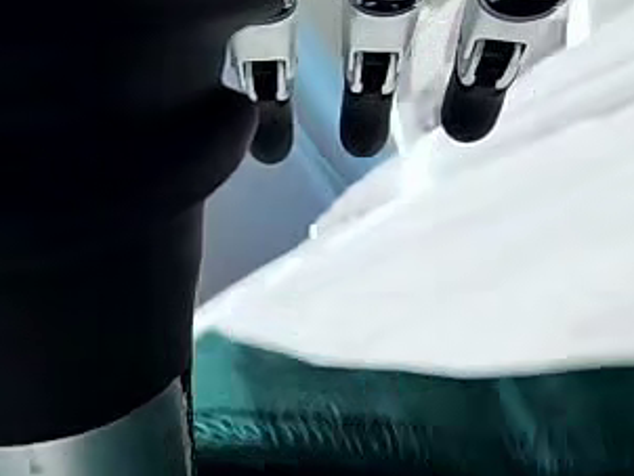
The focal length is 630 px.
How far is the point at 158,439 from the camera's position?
74 mm

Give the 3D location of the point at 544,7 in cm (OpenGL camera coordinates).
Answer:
(4.3, 4.4, -12.8)

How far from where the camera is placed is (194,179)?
0.198 feet

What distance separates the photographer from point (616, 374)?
0.124 meters

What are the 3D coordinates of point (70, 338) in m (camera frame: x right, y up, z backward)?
(-0.025, -0.010, -0.062)

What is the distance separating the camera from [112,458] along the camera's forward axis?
7.0cm

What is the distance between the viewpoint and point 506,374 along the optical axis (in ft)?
0.406

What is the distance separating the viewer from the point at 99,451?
6.9 cm

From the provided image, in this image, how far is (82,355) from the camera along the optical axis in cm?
6.3

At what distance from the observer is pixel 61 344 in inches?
2.43

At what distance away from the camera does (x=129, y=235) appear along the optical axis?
5.9cm

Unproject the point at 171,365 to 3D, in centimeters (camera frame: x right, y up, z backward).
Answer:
(-1.7, -1.5, -7.2)

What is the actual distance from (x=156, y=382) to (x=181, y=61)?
3.6 cm
